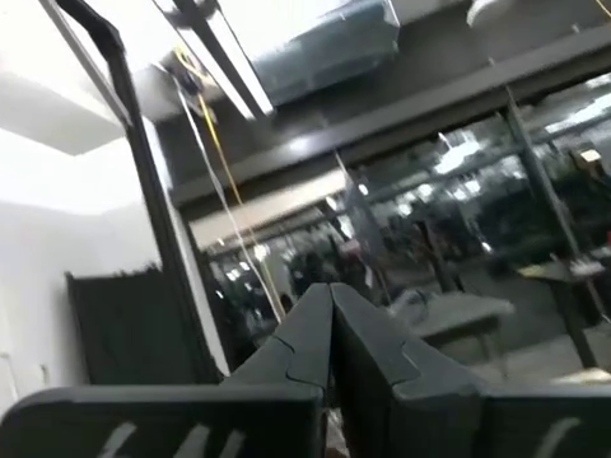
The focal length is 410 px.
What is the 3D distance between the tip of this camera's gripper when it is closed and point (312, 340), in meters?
0.04

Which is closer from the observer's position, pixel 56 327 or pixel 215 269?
pixel 56 327

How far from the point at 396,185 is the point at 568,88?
5.463 feet

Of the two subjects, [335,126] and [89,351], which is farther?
[335,126]

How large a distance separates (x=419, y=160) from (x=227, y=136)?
174.2 cm

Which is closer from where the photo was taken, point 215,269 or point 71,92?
point 71,92

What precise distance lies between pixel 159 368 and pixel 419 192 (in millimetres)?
2606

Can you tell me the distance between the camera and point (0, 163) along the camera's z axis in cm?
281.1

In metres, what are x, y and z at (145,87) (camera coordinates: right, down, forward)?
(-1.246, -1.106, 3.161)

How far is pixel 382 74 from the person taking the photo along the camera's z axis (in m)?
3.57

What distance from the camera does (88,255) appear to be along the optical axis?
319.4 cm

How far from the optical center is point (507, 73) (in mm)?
3475

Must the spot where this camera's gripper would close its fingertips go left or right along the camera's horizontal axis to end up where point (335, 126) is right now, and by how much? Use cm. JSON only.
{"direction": "right", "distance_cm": 25.1}

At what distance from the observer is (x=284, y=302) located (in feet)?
12.29

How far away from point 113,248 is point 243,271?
1.13 m

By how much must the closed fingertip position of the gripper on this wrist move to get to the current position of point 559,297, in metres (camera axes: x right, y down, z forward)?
(1.526, 0.393, 2.410)

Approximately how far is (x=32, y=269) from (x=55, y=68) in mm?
1372

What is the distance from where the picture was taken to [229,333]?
3.71 metres

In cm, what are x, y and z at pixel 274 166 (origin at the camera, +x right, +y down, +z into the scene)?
(-27.6, -55.4, 362.4)

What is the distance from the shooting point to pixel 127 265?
11.352ft

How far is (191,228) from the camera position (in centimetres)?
378.9

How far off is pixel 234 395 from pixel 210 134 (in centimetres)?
385.3

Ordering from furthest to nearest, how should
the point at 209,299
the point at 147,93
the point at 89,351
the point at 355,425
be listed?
1. the point at 209,299
2. the point at 147,93
3. the point at 89,351
4. the point at 355,425

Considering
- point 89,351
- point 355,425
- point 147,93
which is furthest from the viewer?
point 147,93

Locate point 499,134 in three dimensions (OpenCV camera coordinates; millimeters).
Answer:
(1710, -837, 3673)

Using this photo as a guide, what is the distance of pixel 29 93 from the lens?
262.3 cm

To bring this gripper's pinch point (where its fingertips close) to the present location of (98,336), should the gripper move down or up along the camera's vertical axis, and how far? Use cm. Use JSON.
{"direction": "down", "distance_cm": 74.0}
